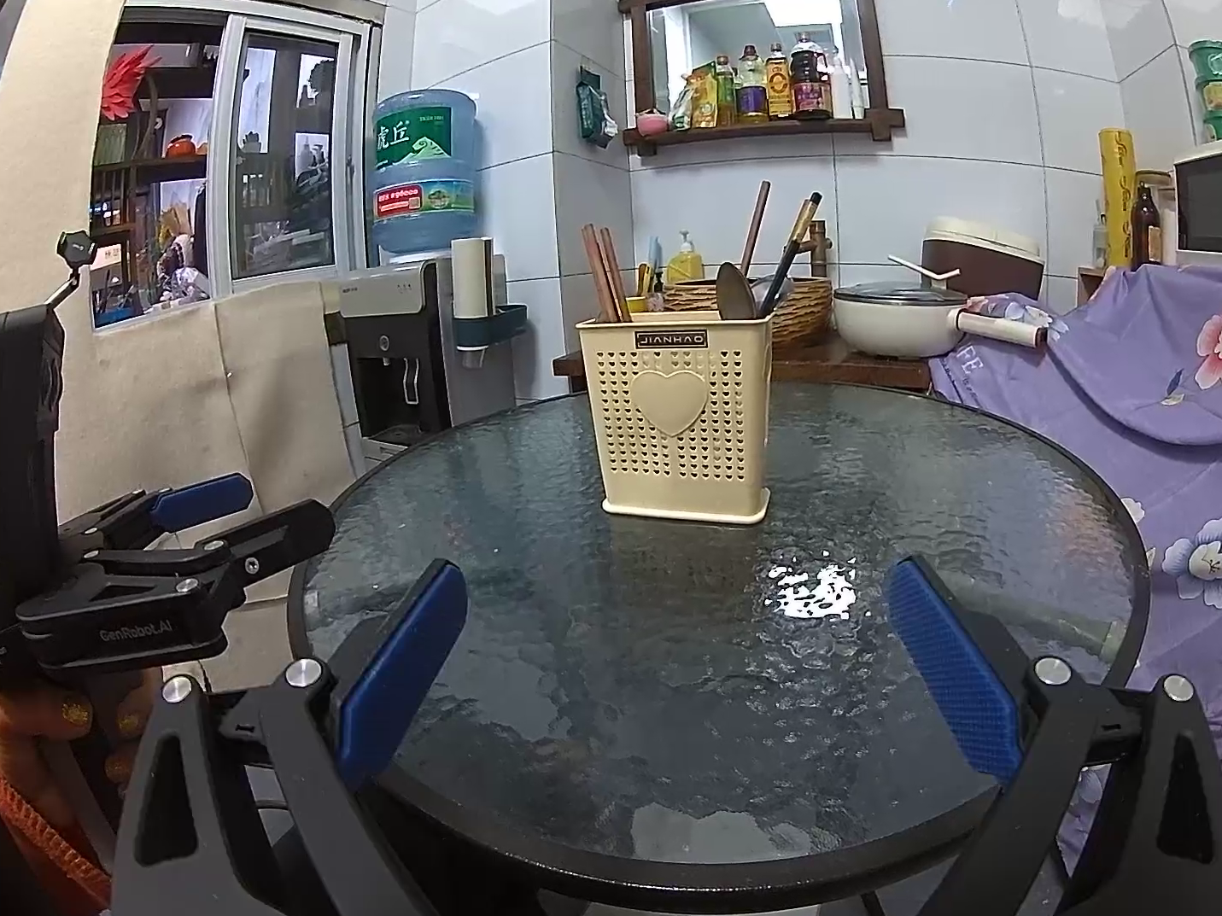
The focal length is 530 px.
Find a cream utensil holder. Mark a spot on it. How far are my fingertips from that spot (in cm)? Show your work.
Where the fingertips would meet: pixel (680, 553), depth ≈ 12.9 cm
Cream utensil holder: pixel (679, 386), depth ≈ 37.9 cm
Forward = object depth − fingertip depth = 37.9 − 12.9 = 25.0 cm
Right of the fingertips ≈ 0.1 cm
Down from the fingertips ≈ -5.2 cm
Straight-line distance = √(forward² + right² + down²) = √(25.0² + 0.1² + (-5.2)²) = 25.5 cm
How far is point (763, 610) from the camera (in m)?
0.297
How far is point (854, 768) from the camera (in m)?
0.178
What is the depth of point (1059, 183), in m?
1.040
